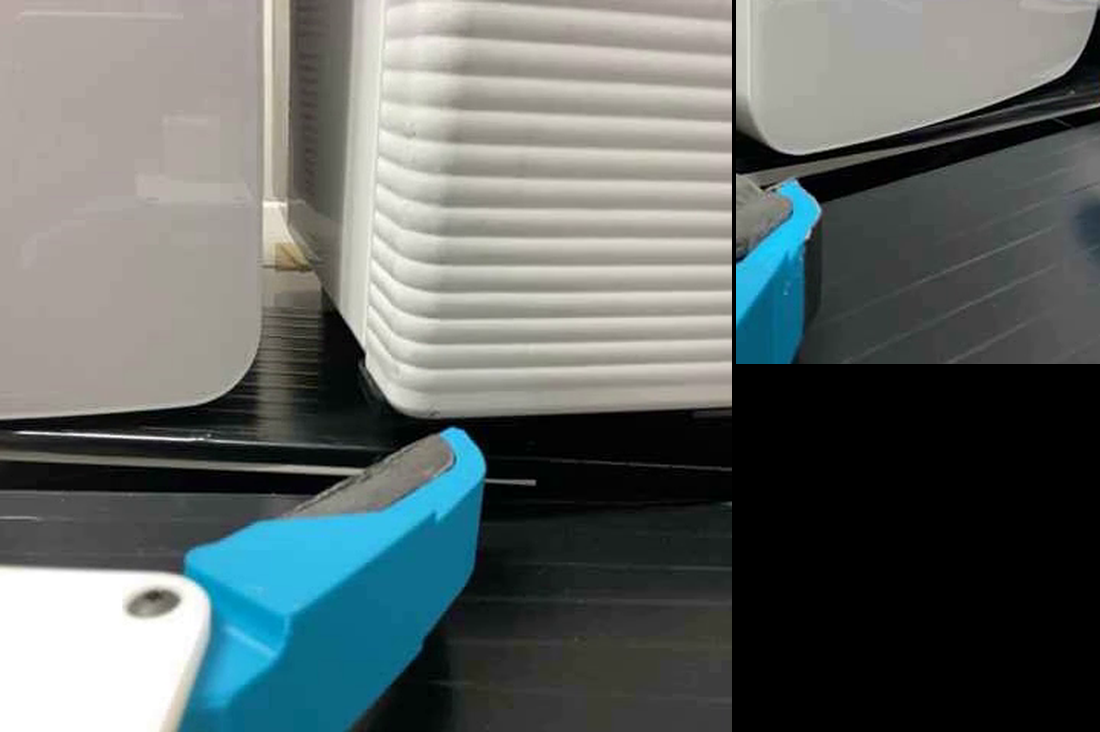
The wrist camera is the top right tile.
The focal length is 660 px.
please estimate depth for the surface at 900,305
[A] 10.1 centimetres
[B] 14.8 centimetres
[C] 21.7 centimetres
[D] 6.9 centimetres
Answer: [C] 21.7 centimetres
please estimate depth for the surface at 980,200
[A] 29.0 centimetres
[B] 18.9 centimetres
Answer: [A] 29.0 centimetres
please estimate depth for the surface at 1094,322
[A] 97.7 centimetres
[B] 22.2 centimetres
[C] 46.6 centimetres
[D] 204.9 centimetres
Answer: [B] 22.2 centimetres
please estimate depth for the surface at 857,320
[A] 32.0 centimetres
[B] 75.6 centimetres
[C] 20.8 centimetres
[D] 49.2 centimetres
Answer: [C] 20.8 centimetres
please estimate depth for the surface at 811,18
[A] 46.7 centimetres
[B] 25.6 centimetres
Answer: [B] 25.6 centimetres
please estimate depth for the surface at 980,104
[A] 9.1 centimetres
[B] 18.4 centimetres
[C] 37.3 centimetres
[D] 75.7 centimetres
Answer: [C] 37.3 centimetres
